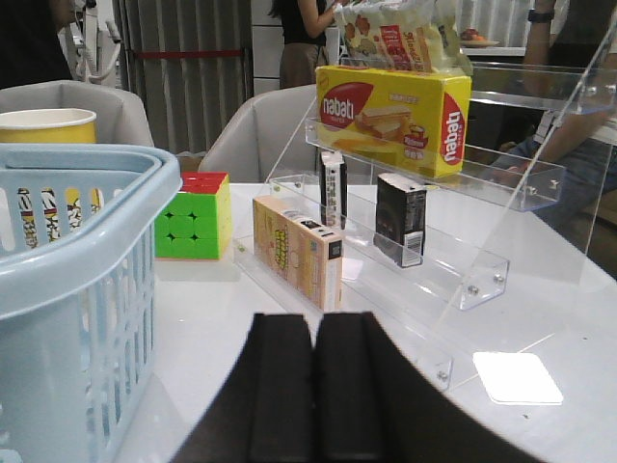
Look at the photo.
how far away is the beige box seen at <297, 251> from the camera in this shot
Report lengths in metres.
0.502m
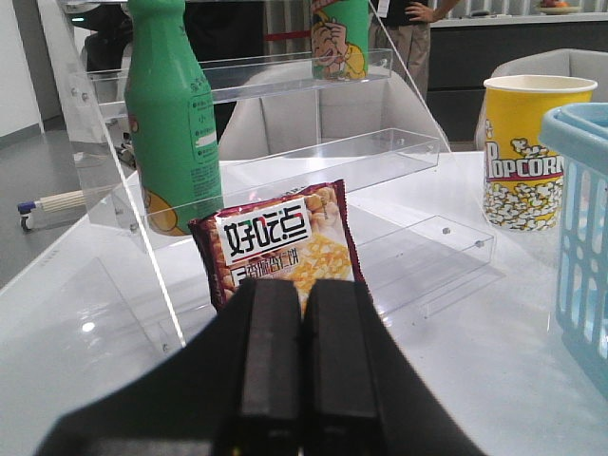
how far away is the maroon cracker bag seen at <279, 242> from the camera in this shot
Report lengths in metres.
0.371m
